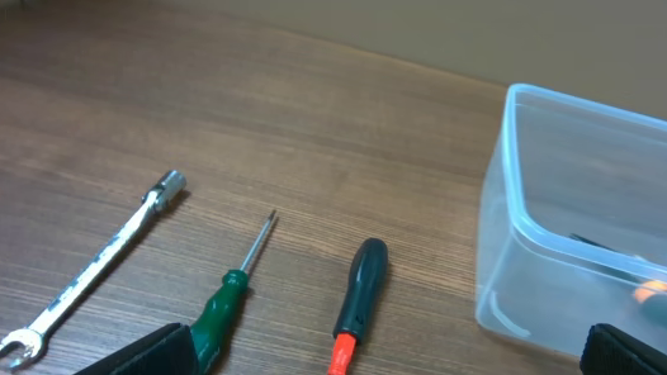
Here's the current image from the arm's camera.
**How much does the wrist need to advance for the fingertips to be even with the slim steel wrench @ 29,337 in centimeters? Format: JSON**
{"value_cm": 8.2}

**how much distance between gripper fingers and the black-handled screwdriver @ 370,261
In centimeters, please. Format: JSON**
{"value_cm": 17.4}

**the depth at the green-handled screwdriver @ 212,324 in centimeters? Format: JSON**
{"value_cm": 22.0}

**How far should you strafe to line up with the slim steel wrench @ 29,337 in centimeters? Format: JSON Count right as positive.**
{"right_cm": -18.2}

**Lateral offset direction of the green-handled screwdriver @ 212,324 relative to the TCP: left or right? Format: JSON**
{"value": "left"}

